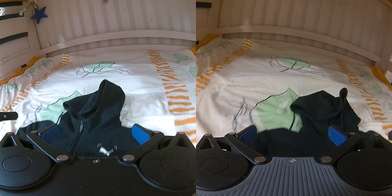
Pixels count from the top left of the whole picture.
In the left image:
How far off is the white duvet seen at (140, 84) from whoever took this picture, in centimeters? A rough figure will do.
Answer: roughly 45 cm
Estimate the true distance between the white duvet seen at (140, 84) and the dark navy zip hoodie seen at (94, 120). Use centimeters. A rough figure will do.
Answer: roughly 26 cm
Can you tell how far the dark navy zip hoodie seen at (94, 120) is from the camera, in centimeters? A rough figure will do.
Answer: roughly 30 cm
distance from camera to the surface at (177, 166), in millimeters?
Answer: roughly 40 mm
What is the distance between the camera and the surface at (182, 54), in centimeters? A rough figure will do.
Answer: roughly 66 cm
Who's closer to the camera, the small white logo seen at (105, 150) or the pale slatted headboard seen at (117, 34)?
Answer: the small white logo
